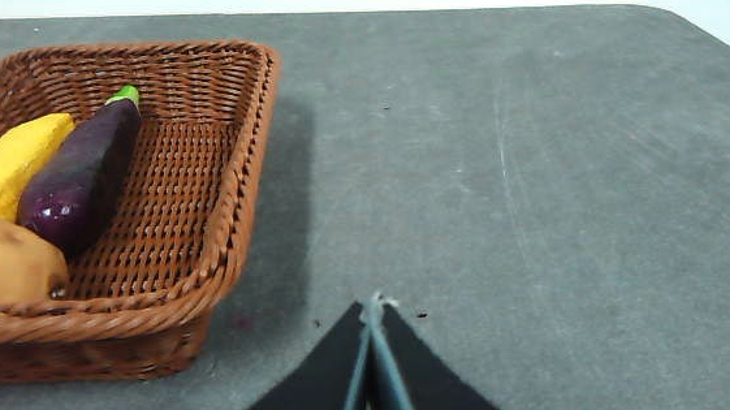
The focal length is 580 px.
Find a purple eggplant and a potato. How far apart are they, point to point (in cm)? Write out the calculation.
Purple eggplant: at (68, 202), depth ≈ 28.6 cm
Potato: at (4, 264), depth ≈ 23.5 cm
Offset across the image ≈ 2.5 cm
Depth offset = 28.6 - 23.5 = 5.1 cm
Distance = √(offset across the image² + depth offset²) = √(2.5² + 5.1²) = 5.7 cm
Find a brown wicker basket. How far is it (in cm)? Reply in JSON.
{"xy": [130, 320], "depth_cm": 21.4}
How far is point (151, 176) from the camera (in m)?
0.39
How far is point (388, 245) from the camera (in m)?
0.34
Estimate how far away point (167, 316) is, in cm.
21.8
